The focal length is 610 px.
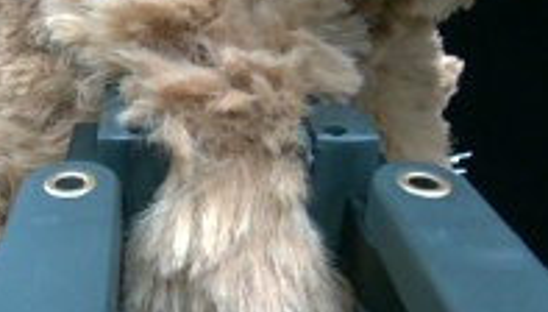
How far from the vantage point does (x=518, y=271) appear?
0.068m

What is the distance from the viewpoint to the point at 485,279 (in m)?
0.067

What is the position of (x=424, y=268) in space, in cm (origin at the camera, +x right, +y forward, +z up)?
(1.6, 6.9, -1.2)

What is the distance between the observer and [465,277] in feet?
0.220

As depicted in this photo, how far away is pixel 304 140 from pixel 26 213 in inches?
1.61

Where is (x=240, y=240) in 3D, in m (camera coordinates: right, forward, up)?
(-0.005, 0.082, -0.011)

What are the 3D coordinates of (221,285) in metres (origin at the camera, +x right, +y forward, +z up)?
(-0.007, 0.080, -0.017)

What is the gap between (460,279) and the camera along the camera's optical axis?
0.067m

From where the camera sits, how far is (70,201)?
72 mm

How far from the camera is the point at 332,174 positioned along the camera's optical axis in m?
0.089

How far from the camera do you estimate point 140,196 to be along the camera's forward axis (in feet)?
0.285

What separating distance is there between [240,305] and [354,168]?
26mm

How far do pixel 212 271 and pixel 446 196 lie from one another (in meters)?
0.031

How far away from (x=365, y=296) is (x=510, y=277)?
24mm

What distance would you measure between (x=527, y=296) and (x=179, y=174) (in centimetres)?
4.5

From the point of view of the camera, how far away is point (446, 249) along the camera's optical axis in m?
0.071

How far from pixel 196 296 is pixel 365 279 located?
2.4 cm

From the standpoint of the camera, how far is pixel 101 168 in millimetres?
80
